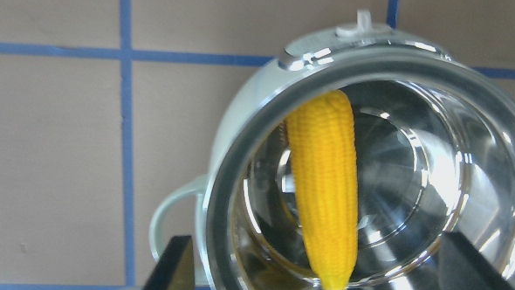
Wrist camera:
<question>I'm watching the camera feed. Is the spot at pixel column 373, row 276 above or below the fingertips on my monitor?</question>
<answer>below</answer>
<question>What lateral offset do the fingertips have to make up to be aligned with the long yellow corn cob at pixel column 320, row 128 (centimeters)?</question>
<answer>1.6 centimetres right</answer>
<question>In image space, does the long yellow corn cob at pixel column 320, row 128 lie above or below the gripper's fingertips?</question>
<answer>above</answer>
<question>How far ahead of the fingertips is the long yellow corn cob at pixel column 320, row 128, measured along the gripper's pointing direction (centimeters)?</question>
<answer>roughly 13.5 centimetres</answer>
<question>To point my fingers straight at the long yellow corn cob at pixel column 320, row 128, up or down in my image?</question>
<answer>up</answer>
